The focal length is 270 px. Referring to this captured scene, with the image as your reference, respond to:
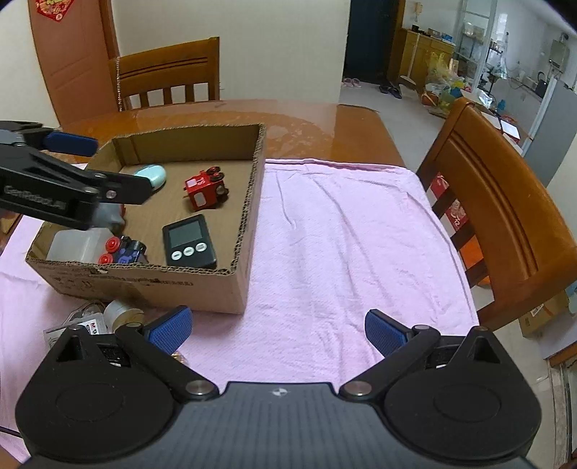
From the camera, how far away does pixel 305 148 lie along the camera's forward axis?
43.5 centimetres

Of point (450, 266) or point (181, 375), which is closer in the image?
point (181, 375)

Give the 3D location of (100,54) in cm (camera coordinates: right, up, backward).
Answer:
(-137.2, 147.8, -129.1)

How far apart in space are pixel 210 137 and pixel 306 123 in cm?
22.1

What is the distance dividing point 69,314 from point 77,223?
0.22 meters

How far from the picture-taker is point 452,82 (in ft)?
7.78

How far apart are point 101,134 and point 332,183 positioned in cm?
54.3

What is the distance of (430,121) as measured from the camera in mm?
2294

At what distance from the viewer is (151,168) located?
1.118ft

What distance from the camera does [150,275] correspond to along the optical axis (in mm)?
198

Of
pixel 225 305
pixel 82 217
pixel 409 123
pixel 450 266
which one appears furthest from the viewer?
pixel 409 123

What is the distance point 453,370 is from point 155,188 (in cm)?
37.6

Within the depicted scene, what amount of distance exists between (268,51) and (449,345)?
2.10m

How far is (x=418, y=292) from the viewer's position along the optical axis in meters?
0.27

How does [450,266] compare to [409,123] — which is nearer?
[450,266]

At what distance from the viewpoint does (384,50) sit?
9.012 feet

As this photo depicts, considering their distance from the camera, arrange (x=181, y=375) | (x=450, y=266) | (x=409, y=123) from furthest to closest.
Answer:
1. (x=409, y=123)
2. (x=450, y=266)
3. (x=181, y=375)

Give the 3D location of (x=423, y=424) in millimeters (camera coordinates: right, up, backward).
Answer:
(29, -35, -39)

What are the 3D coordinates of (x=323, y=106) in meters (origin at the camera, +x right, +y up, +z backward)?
(0.101, 0.323, -0.551)

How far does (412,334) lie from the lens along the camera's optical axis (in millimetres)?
90

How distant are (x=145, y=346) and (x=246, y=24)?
6.855 feet

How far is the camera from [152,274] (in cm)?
19.5

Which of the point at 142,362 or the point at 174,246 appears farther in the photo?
the point at 174,246
